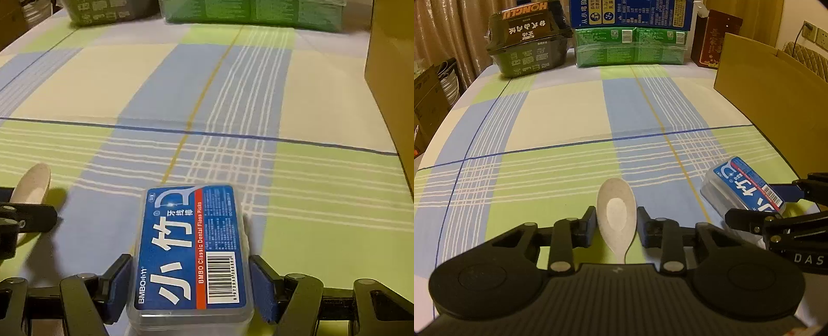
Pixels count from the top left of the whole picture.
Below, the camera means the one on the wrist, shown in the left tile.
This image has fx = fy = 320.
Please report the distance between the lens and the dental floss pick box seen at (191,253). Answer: In camera coordinates, the dental floss pick box seen at (191,253) has a depth of 0.129 metres.
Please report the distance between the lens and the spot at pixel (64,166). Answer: In camera coordinates, the spot at pixel (64,166) has a depth of 0.245 metres.
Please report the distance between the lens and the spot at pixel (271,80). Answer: In camera coordinates, the spot at pixel (271,80) has a depth of 0.312 metres.
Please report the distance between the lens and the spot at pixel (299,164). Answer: In camera coordinates, the spot at pixel (299,164) has a depth of 0.227 metres.
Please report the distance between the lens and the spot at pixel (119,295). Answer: In camera coordinates, the spot at pixel (119,295) has a depth of 0.105 metres.
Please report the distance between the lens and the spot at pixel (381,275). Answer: In camera coordinates, the spot at pixel (381,275) has a depth of 0.158 metres.
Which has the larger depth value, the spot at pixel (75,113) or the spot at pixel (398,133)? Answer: Of the spot at pixel (75,113) and the spot at pixel (398,133), the camera is farther from the spot at pixel (75,113).
